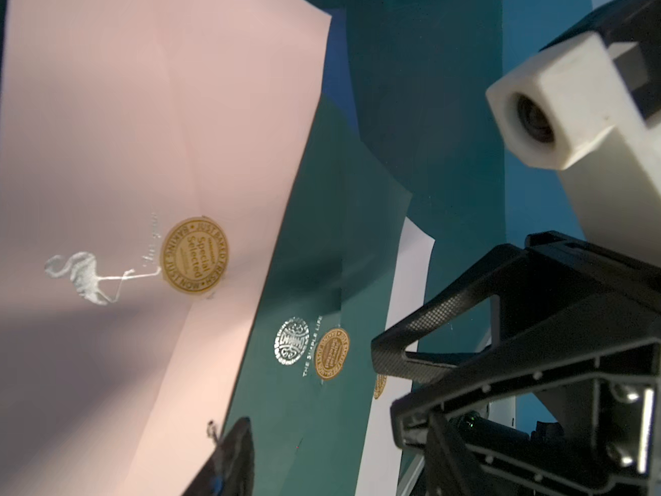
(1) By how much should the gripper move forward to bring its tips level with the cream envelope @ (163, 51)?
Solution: About 0.060 meters.
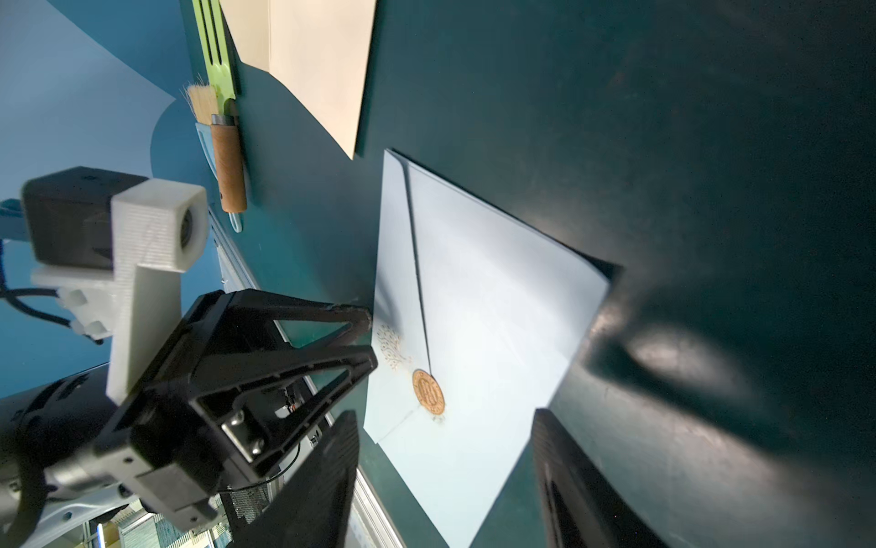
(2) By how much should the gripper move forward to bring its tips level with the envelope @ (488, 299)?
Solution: About 0.044 meters.
